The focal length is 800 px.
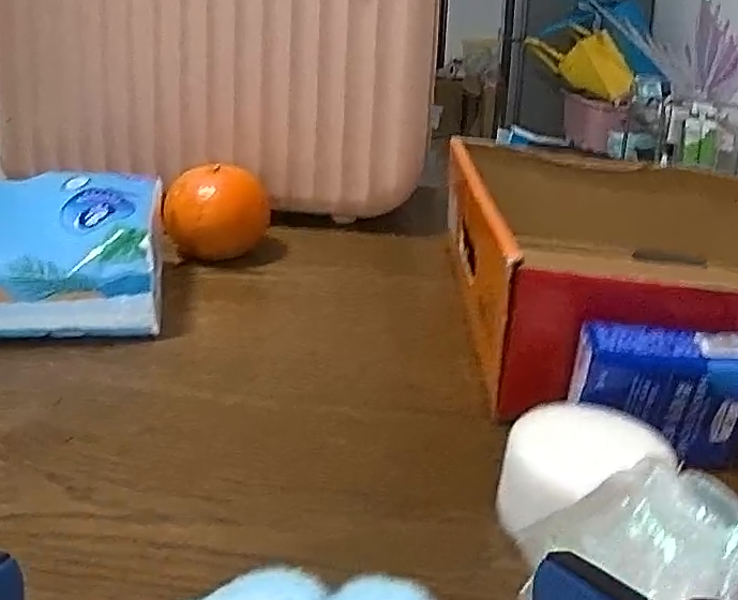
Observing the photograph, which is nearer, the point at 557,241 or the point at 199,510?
the point at 199,510

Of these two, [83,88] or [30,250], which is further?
[83,88]

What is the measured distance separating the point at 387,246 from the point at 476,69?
418.4 centimetres

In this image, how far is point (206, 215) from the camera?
1.489 feet

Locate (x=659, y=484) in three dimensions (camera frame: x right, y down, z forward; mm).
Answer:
(81, 49, 206)

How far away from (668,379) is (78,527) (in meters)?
0.220

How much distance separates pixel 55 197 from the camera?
0.382 metres

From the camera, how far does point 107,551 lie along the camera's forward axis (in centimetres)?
24.2

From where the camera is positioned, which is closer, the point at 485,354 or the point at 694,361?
the point at 694,361

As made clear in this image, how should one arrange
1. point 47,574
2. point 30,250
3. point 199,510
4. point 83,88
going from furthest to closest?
point 83,88
point 30,250
point 199,510
point 47,574

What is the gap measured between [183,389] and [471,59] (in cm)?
450.2

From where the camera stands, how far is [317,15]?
1.572 ft

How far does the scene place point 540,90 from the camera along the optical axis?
2977mm

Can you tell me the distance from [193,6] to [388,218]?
0.200 metres

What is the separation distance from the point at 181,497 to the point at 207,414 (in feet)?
0.185

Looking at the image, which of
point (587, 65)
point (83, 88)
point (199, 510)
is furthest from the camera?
point (587, 65)

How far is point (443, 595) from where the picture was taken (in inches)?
9.37

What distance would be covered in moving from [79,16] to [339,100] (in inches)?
7.07

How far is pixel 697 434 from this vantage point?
298 millimetres

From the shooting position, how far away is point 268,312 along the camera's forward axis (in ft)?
1.367

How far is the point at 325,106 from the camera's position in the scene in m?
0.504

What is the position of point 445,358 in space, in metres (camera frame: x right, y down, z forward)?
(0.037, 0.028, 0.386)

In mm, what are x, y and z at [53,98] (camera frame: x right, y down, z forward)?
(-210, -140, 503)
